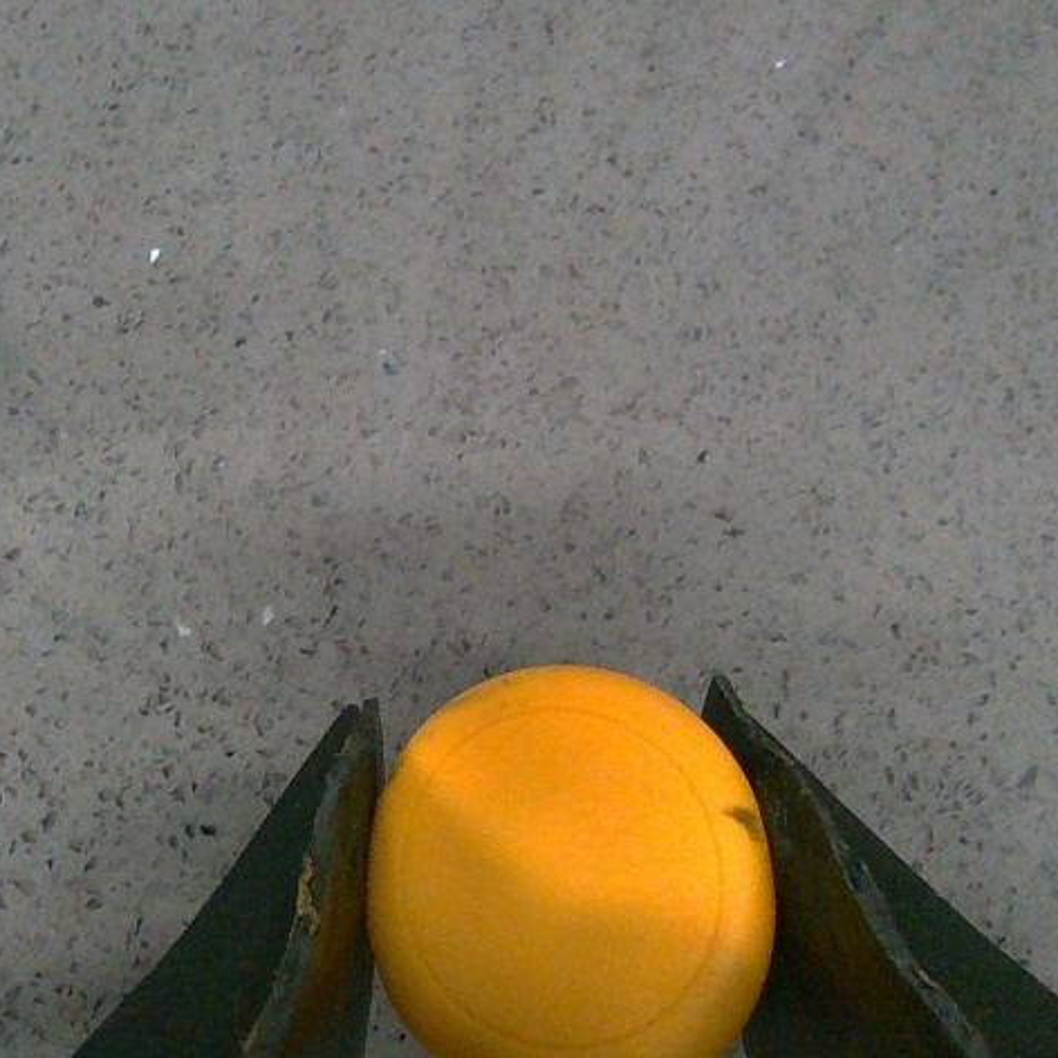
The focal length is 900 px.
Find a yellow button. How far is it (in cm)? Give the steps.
Pixel: (572, 902)
Endpoints: (370, 861), (769, 861)
Apparent size = 769 - 370 = 399 px
Actual size ≈ 3.5 cm
Depth = focal length · actual size / apparent size = 900 · 3.5 / 399 = 7.9 cm
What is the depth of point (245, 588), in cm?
17.0
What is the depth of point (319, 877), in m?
0.070
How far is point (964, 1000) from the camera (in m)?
0.061
